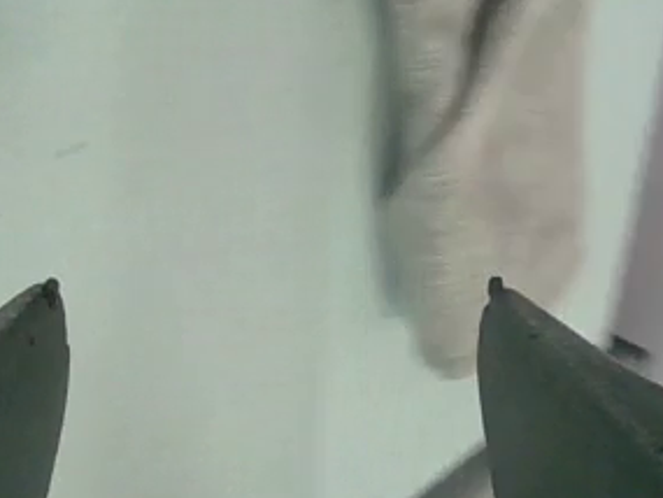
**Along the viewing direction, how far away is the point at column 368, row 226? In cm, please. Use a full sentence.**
The distance from the camera to the point at column 368, row 226 is 29.7cm.

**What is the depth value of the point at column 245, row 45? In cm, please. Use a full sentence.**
The point at column 245, row 45 has a depth from the camera of 22.9cm.

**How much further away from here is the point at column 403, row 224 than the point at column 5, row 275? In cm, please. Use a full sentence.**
Depth-wise, the point at column 403, row 224 exceeds the point at column 5, row 275 by 8.7cm.

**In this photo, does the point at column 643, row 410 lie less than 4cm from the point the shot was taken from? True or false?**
false

